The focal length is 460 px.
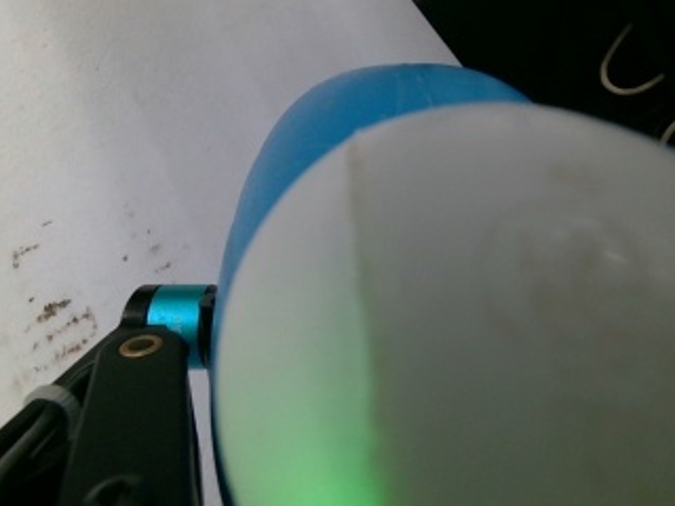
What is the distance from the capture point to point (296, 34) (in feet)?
0.82

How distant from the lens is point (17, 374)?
213 mm

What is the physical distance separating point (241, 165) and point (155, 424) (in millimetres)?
182

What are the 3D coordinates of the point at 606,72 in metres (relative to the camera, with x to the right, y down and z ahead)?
(0.187, -0.126, 0.309)

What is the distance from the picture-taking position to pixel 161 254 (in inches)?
8.80

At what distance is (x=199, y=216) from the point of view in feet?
0.74

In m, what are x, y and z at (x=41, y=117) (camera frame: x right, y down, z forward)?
(-0.155, -0.071, 0.244)

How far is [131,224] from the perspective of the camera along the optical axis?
0.23 m

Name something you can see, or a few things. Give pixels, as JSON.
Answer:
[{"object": "blurred white cap", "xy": [543, 317]}]

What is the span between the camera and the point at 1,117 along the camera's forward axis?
9.65 inches

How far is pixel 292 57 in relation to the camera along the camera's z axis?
24.6 centimetres

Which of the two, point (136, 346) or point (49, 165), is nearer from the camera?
point (136, 346)

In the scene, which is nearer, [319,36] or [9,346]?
[9,346]

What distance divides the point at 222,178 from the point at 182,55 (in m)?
0.08

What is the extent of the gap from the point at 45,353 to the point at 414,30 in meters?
0.24

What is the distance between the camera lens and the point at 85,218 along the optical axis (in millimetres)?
230

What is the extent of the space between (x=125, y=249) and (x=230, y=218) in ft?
0.17
